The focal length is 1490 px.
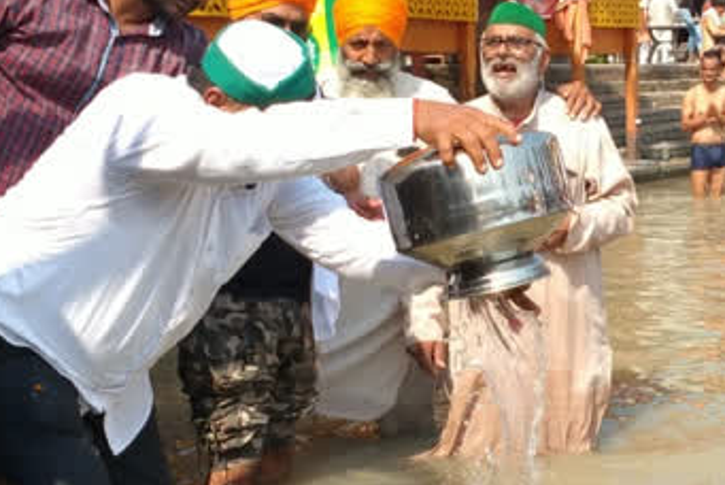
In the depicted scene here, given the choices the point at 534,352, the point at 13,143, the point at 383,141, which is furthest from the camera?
the point at 534,352

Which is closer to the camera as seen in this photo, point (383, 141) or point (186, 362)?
point (383, 141)

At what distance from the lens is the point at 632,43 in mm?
15608

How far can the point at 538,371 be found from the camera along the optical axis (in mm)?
4765

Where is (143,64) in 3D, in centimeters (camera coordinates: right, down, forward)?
(-53, -43, 372)

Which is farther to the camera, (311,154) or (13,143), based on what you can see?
(13,143)

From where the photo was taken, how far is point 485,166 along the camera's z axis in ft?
9.97

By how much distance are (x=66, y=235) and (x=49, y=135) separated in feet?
1.60

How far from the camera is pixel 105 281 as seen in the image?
3.33 metres

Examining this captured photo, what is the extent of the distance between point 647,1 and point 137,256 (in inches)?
1027

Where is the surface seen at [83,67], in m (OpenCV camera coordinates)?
(-0.65, -0.41, 3.64)

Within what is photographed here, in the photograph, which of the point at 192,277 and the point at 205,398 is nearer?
the point at 192,277

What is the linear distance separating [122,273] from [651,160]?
1436 centimetres

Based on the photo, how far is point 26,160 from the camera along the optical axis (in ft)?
12.0

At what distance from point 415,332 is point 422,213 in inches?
63.5

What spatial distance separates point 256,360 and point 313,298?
0.38m

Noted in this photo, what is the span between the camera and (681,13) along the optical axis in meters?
26.9

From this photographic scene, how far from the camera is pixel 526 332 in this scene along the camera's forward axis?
15.7 ft

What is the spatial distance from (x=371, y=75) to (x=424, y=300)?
101 centimetres

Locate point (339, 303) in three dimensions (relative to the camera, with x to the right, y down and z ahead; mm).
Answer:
(-79, 213, 5255)

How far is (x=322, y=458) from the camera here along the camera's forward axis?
5.40 metres

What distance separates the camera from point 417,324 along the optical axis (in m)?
4.77

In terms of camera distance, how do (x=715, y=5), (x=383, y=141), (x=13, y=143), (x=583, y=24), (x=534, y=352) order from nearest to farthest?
(x=383, y=141), (x=13, y=143), (x=534, y=352), (x=583, y=24), (x=715, y=5)
